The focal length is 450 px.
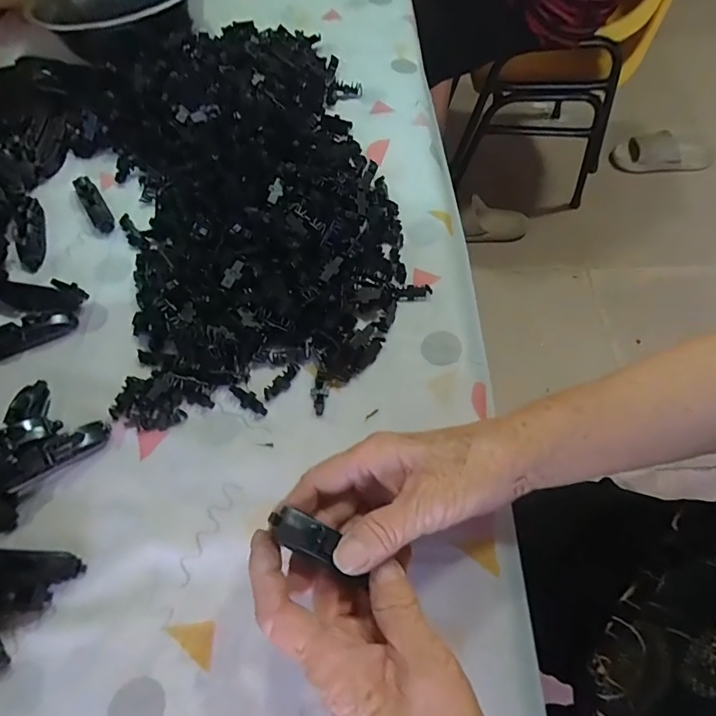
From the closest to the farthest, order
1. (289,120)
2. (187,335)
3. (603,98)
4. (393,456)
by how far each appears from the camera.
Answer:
(393,456)
(187,335)
(289,120)
(603,98)

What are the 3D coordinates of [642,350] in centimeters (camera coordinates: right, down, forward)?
(63.1, -1.6, 100.6)

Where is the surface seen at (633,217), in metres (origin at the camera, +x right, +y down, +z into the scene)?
(0.908, -0.462, 1.490)

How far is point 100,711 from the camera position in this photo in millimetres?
269

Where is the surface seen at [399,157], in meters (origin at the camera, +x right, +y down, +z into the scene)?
(0.043, -0.207, 0.468)

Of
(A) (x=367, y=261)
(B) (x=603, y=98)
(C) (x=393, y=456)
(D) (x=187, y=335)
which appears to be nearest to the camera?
(C) (x=393, y=456)

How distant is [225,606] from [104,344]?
22.9 cm

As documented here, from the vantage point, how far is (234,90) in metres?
0.428

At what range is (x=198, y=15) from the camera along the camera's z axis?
0.547 m

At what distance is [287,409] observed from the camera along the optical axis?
352mm

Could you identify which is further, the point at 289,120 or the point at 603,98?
the point at 603,98

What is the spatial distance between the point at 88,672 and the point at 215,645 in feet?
0.252

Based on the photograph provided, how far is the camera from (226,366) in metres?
0.365

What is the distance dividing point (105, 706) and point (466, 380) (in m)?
0.316

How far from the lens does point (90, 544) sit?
1.015 ft

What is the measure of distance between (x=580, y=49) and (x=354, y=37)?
561 mm

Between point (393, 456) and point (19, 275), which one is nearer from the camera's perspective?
point (393, 456)

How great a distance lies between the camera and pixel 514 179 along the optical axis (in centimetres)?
112.5

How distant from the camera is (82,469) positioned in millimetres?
330

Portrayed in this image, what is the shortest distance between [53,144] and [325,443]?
1.384ft

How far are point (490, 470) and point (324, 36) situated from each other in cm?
55.5

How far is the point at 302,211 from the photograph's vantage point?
1.291 ft

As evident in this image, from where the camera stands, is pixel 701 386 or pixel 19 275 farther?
pixel 19 275
